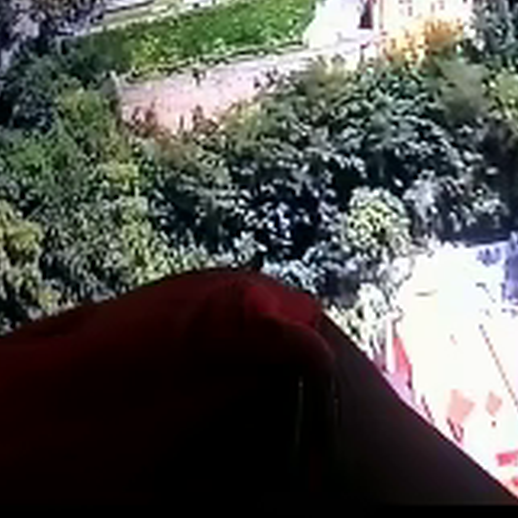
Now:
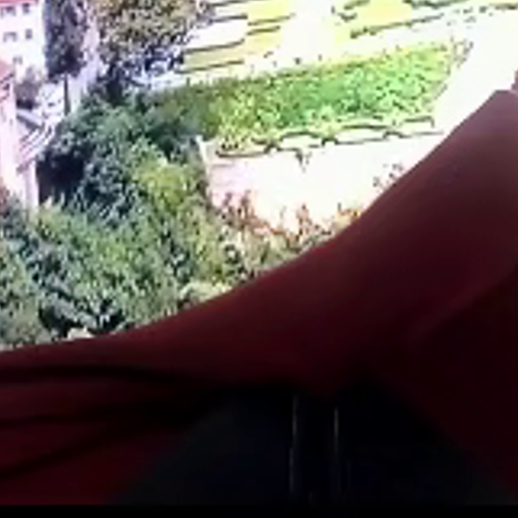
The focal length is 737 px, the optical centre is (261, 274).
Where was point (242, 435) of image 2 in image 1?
on the gripper
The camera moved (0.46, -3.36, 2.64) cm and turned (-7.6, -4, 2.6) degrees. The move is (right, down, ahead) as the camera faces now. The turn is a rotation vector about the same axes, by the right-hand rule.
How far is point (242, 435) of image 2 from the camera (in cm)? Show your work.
Match in image 1: it moves with the camera, so can't triangulate
Depth ≈ 12.6 cm
